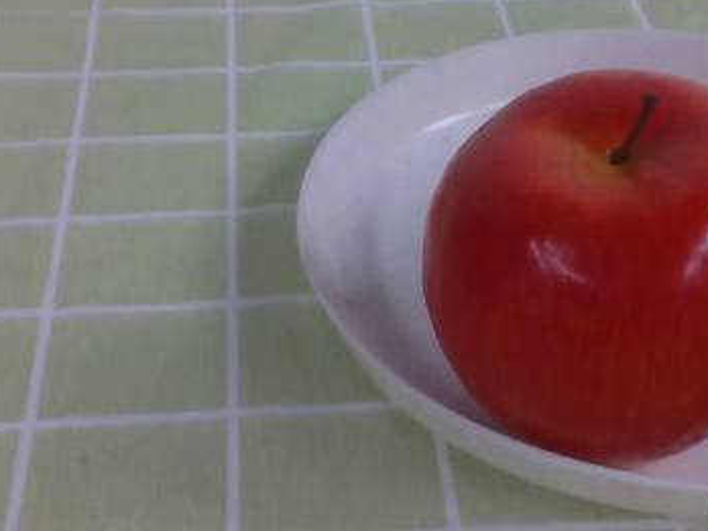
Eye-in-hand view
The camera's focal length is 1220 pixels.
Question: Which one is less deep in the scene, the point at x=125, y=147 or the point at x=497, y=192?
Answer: point at x=497, y=192

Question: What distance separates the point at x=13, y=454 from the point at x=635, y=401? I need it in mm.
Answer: 144

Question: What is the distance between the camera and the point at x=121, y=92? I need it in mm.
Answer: 411

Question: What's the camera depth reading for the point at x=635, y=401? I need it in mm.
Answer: 246

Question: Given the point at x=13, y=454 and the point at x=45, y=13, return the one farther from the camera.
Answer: point at x=45, y=13

